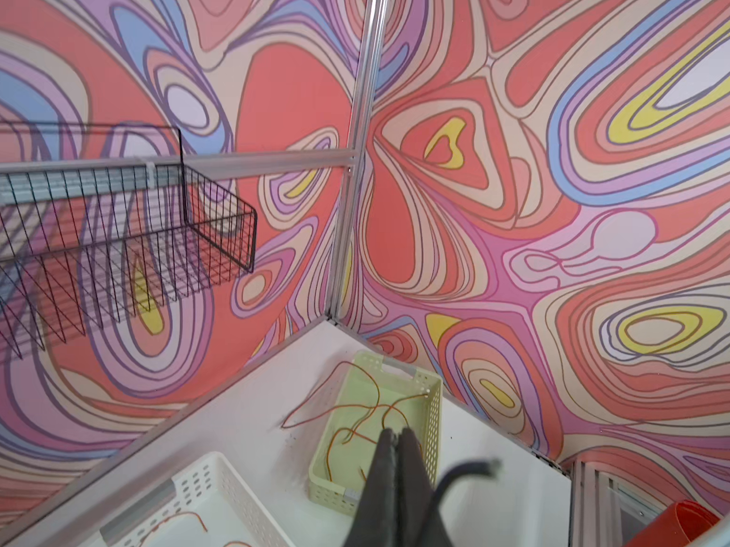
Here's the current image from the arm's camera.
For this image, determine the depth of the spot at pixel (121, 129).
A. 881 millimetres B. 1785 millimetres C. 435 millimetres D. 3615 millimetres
C
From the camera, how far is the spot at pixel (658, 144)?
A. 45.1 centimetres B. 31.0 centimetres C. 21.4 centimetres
A
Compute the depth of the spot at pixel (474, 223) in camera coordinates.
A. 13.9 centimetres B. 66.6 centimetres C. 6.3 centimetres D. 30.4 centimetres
B
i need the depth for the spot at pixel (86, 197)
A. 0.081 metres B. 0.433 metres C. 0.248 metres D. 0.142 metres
B
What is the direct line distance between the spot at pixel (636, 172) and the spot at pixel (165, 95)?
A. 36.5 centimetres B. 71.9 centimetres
B
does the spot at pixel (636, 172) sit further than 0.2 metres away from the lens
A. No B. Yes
B
